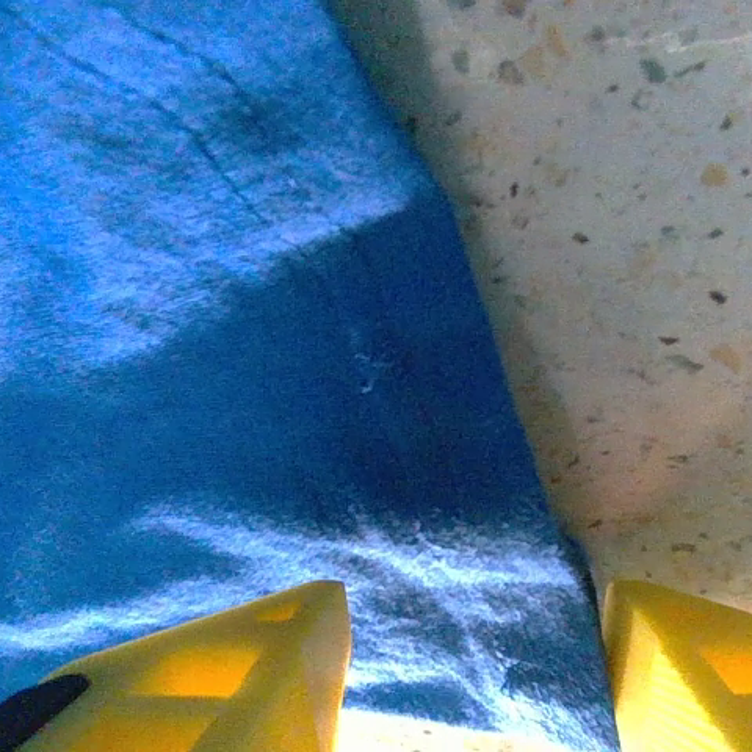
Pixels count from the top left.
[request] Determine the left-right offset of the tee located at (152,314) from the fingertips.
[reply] 1.6 in left
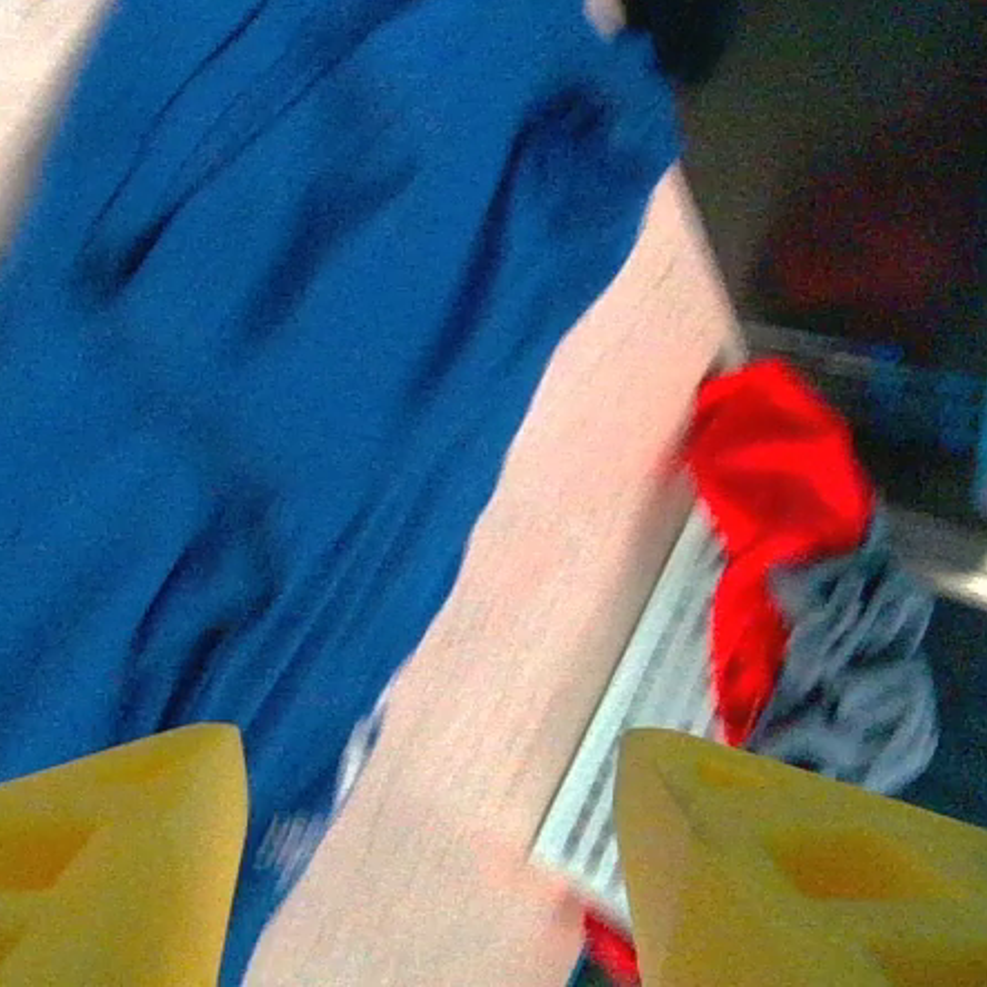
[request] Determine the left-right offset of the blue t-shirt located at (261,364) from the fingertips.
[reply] 1.9 in left
